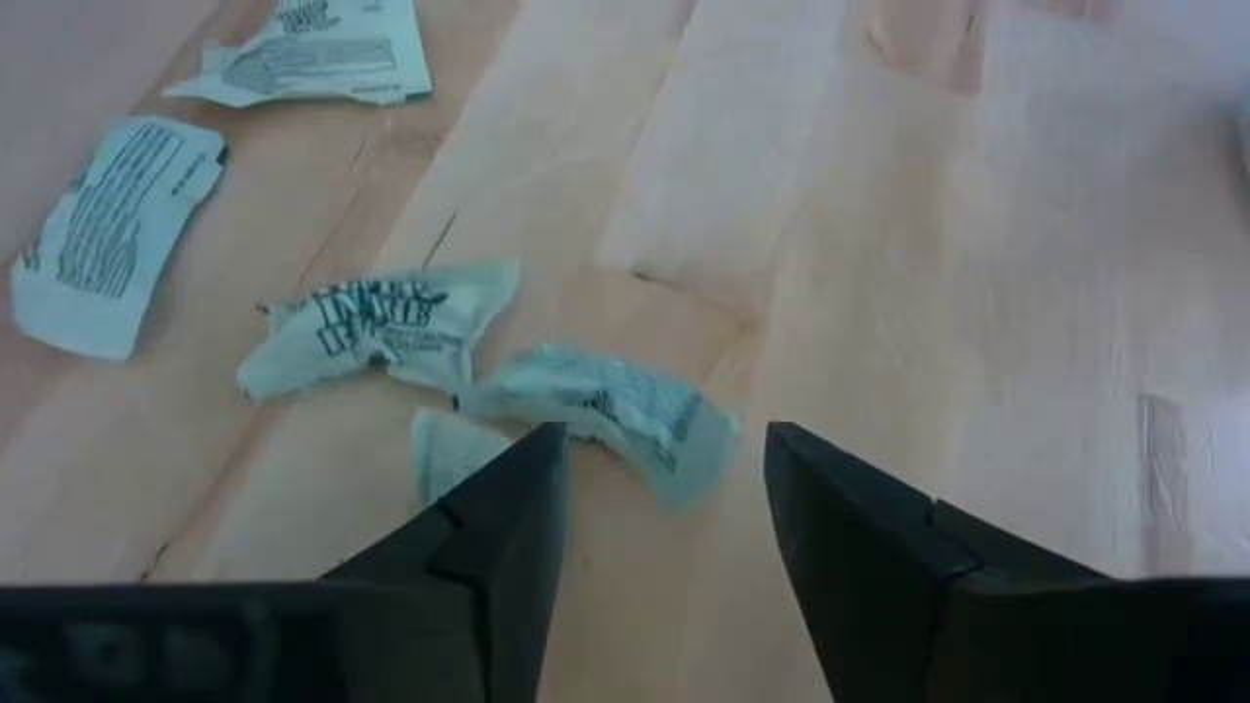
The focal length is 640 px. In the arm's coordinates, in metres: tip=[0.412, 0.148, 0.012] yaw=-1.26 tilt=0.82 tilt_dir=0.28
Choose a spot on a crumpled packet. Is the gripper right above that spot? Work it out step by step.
Crumpled packet: at (606, 407)
Where the gripper would land: (677, 470)
Offset right in the picture ~ -0.013 m
Offset up in the picture ~ 0.013 m
Picture right, in the arm's axes = (cos(yaw), sin(yaw)) = (cos(-1.26), sin(-1.26)) = (0.306, -0.952)
Picture up, in the arm's axes = (-sin(yaw), cos(yaw)) = (0.952, 0.306)
Move = offset right * picture right + offset up * picture up = -0.013 * (0.306, -0.952) + 0.013 * (0.952, 0.306) = (0.008, 0.016) m
Target = tip + move = (0.412, 0.148) + (0.008, 0.016) = (0.420, 0.164) m
Distance to move = sqrt(0.008**2 + 0.016**2) = 0.018 m
Lined up (within 0.02 m)? 0.018 < 0.02, so yes
